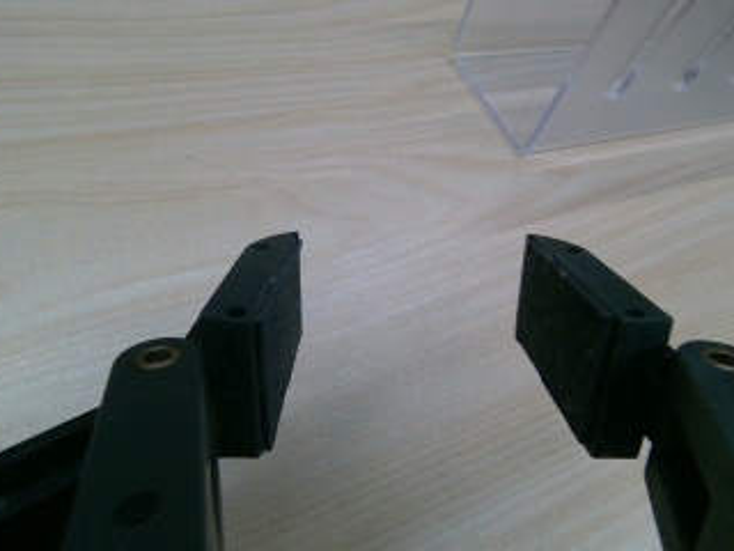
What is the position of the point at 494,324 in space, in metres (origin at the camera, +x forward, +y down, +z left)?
(0.161, 0.016, -0.041)

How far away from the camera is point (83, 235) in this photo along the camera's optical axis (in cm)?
14.9

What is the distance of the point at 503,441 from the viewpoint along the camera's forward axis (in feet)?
0.460

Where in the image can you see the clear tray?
[581, 92]

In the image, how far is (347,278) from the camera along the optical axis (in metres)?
0.159

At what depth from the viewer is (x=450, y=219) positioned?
18.2cm

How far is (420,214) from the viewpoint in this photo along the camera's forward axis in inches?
7.09

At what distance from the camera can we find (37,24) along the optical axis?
19.3 centimetres

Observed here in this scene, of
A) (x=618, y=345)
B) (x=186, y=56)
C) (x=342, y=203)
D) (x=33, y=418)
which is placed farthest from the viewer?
(x=186, y=56)

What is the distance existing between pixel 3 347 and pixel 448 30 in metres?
0.230

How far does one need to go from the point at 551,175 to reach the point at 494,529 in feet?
0.459

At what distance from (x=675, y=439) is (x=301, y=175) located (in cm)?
14.1

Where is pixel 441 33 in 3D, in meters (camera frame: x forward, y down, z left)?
(0.247, -0.121, -0.037)

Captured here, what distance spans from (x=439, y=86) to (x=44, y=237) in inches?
6.50

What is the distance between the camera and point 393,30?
0.784 ft

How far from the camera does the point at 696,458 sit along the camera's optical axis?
0.198 feet

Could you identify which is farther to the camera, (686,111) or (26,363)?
(686,111)

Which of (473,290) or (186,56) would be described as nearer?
(473,290)
